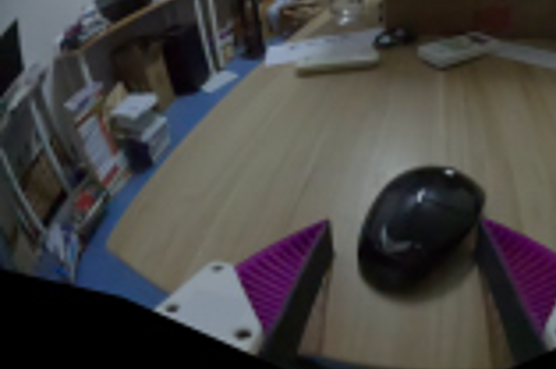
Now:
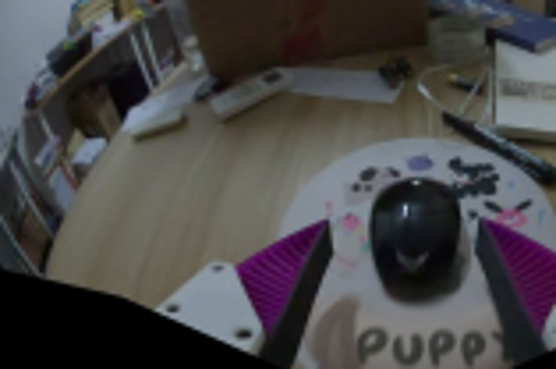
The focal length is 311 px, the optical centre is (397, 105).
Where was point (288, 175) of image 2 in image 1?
[555, 118]
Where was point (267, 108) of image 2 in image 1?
[484, 65]
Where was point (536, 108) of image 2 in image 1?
out of view
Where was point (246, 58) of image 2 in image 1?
[435, 19]
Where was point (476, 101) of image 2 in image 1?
out of view
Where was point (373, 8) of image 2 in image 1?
out of view
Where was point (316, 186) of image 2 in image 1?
out of view
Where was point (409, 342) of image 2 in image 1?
out of view
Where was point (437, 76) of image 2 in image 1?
out of view
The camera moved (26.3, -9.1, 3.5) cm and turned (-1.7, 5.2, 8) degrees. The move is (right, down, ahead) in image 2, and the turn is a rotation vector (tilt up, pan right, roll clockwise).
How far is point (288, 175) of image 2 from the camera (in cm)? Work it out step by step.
In image 1: (555, 118)
Lens distortion: too large to triangulate
Depth ≈ 30.2 cm
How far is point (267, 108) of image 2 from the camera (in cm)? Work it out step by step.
In image 1: (484, 65)
Lens distortion: too large to triangulate
Depth ≈ 41.5 cm
